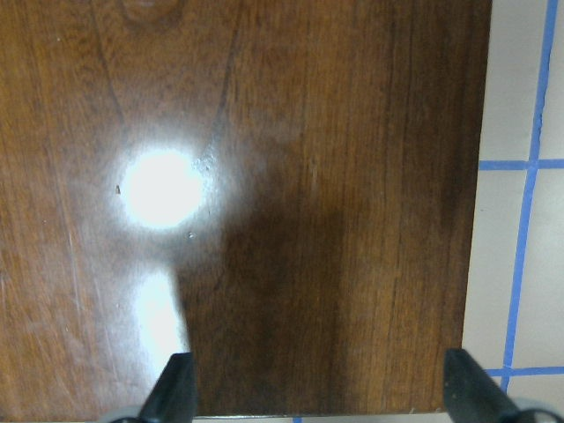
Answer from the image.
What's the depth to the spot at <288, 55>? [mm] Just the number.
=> 183
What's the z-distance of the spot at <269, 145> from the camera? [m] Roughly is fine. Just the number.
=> 0.19
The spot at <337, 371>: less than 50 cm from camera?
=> yes
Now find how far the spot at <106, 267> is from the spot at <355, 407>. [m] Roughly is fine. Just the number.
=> 0.15
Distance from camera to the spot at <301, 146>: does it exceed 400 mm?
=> no
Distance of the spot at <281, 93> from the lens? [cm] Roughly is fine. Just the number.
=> 19
